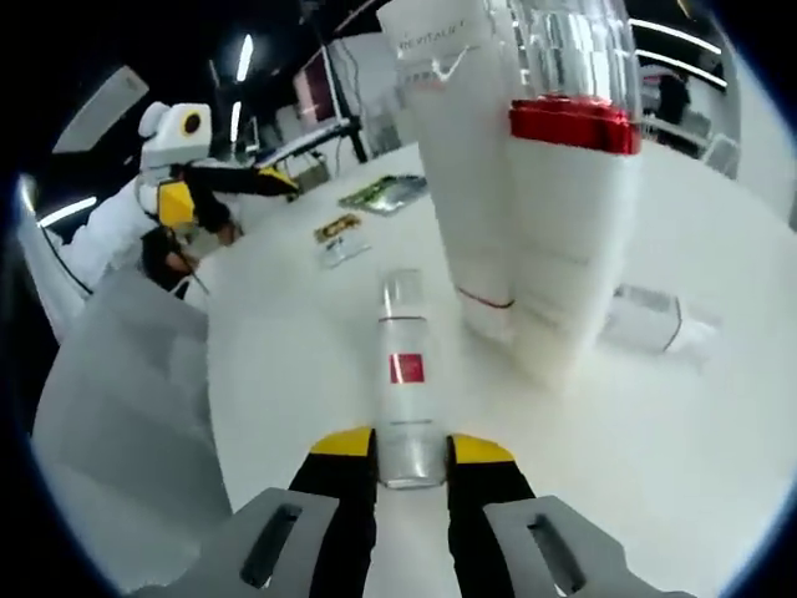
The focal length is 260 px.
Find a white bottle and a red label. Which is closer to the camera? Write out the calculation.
White bottle: pixel (574, 143), depth ≈ 4.8 cm
Red label: pixel (405, 364), depth ≈ 11.6 cm
Compare the depths: 4.8 < 11.6
Closer to the camera: white bottle
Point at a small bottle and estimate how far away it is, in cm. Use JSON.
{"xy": [411, 436], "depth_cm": 9.5}
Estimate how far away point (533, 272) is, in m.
0.092
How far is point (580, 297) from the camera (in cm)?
8.2
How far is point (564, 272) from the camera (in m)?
0.080
